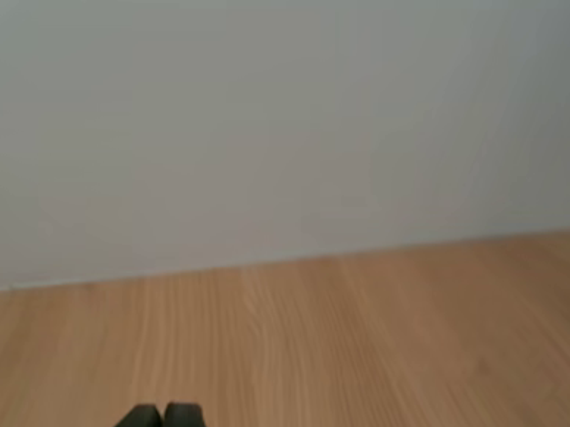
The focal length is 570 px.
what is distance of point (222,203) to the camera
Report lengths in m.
0.473m
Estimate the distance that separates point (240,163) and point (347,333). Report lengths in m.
0.160m
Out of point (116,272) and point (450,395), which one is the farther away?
point (116,272)
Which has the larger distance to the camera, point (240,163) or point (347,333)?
point (240,163)
